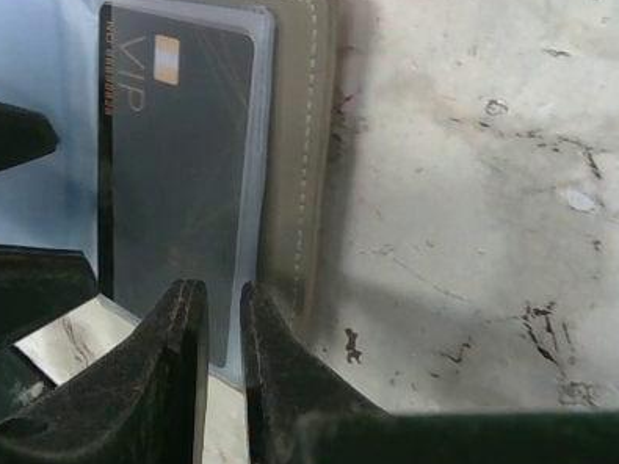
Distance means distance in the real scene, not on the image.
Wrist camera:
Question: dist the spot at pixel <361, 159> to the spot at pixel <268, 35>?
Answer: ~34 mm

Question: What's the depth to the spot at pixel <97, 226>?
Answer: 199 mm, roughly.

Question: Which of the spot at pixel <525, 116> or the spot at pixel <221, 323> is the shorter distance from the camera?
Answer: It looks like the spot at pixel <525, 116> is nearer.

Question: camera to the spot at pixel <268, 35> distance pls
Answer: It's roughly 149 mm from the lens.

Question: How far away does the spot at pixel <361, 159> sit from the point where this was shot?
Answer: The camera is 154 mm from the spot at pixel <361, 159>.

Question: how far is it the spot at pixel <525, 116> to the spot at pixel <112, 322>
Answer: Just about 147 mm.

